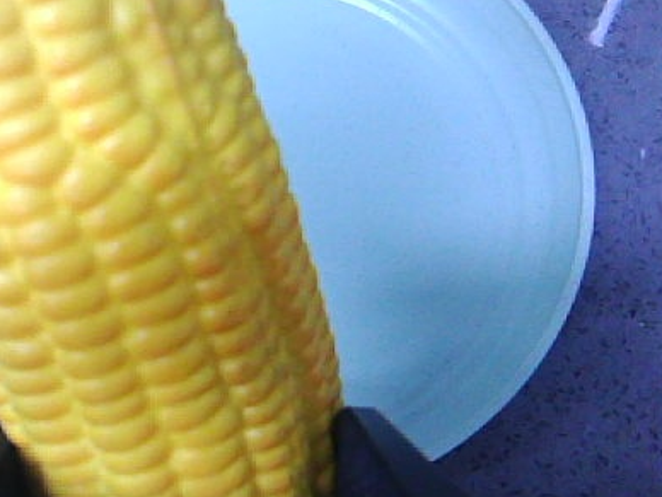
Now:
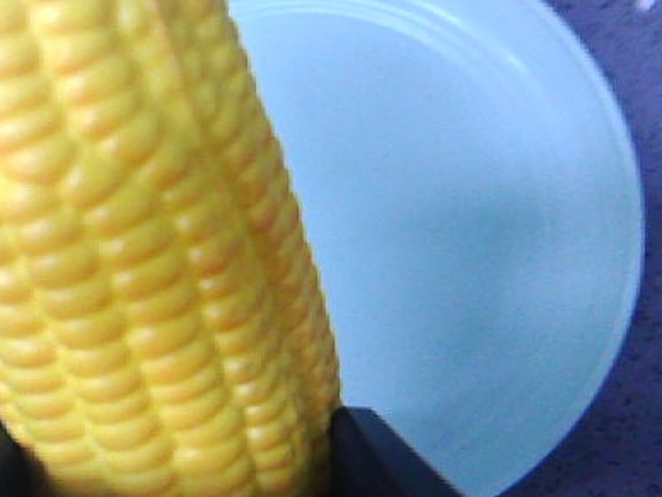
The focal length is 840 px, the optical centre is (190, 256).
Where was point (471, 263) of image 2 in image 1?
[429, 236]
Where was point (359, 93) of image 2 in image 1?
[323, 67]
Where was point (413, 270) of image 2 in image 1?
[372, 241]
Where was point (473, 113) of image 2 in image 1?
[434, 91]
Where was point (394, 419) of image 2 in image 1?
[349, 387]
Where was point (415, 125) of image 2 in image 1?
[377, 100]
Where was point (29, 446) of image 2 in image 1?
moved
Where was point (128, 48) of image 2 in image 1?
moved
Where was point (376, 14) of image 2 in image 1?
out of view
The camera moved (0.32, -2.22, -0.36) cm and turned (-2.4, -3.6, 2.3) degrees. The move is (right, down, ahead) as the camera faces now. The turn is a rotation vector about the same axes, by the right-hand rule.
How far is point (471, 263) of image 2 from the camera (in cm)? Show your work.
In image 1: (429, 236)
Lens distortion: small
Without the rotation = (429, 236) rotated by (2.4, 3.6, -2.3) degrees = (486, 189)
Shift in y = 189 - 263 = -74 px
Pixels from centre = 189 - 256 = -67 px
Depth = (focal length · move down - pixels from centre · move ahead) / shift = (840 · (-2.22) - (-67) · (-0.36)) / (-74) = (-1864.8 - 24.12) / (-74) = -1888.92 / (-74) = 25.5 cm
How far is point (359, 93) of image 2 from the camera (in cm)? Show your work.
In image 1: (323, 67)
Lens distortion: small
Without the rotation = (323, 67) rotated by (2.4, 3.6, -2.3) degrees = (371, 21)
Shift in y = 21 - 93 = -72 px
Pixels from centre = 21 - 256 = -235 px
Depth = (focal length · move down - pixels from centre · move ahead) / shift = (840 · (-2.22) - (-235) · (-0.36)) / (-72) = (-1864.8 - 84.6) / (-72) = -1949.4 / (-72) = 27.1 cm
